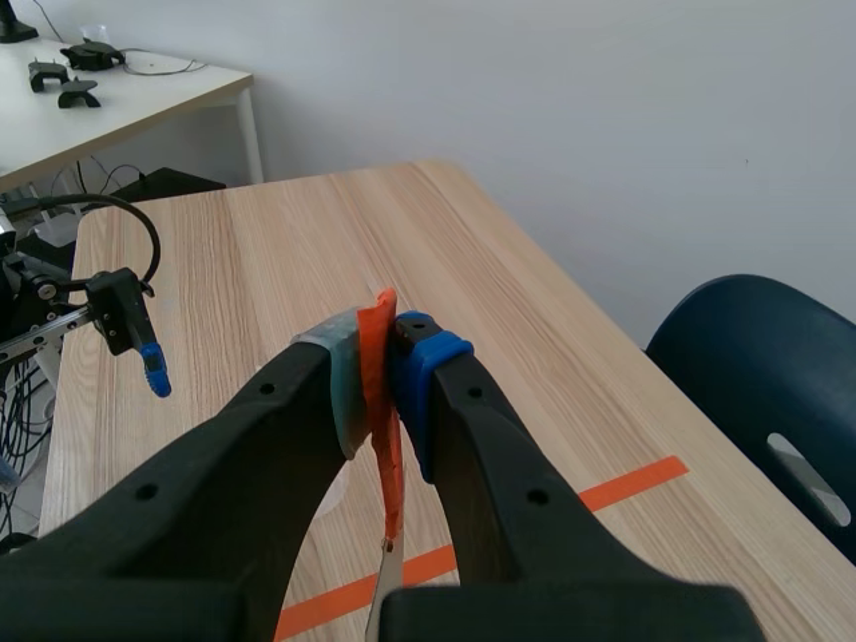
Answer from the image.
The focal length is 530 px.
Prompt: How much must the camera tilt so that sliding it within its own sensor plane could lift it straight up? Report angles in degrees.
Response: Approx. 42°.

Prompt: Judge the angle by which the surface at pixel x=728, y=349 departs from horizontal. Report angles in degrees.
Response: Approx. 67°.

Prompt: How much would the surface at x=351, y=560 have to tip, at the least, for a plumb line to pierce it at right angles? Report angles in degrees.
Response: Approx. 0°.

